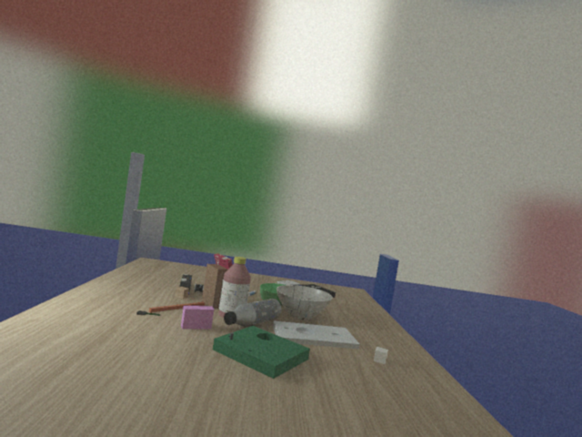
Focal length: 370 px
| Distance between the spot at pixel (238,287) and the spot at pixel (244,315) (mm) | 82 |
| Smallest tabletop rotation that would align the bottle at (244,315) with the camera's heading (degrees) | 37 |
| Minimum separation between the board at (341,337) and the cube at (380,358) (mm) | 46 |
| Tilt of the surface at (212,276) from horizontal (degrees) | 89 |
